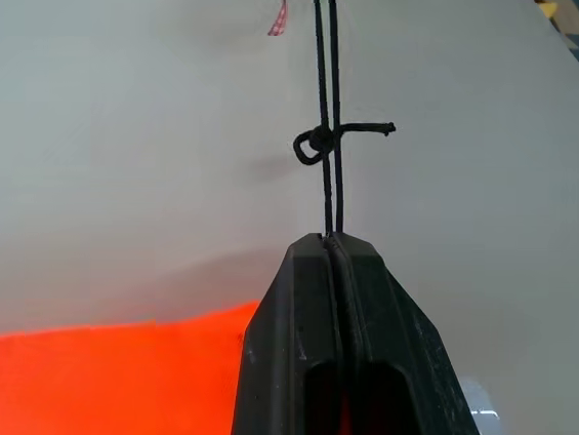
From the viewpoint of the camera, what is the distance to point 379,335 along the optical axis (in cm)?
6.3

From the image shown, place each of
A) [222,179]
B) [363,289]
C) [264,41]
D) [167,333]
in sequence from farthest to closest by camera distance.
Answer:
[264,41] → [222,179] → [167,333] → [363,289]

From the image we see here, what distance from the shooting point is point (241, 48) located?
0.174 meters

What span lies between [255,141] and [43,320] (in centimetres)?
9.0

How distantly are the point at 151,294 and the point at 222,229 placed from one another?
0.031m

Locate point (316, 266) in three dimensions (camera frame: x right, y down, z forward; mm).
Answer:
(5, 9, 77)

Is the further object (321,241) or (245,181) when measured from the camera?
(245,181)

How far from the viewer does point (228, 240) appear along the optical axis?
0.131 meters

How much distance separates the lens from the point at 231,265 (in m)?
0.127

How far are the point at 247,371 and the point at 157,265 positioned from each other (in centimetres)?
7.1

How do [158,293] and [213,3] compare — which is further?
[213,3]

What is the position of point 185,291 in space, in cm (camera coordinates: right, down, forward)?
(-3.1, 2.2, 12.0)

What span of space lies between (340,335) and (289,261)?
0.060ft

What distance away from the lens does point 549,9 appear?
8.95 inches

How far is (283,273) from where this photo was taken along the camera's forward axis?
7.7 cm

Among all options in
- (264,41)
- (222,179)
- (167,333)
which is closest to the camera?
(167,333)

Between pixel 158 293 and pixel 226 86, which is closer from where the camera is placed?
pixel 158 293

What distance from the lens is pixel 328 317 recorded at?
0.218 feet

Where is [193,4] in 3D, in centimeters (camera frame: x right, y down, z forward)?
(-4.4, -9.7, 18.3)

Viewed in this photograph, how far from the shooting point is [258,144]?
15.1 centimetres

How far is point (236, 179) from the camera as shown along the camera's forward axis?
142 millimetres
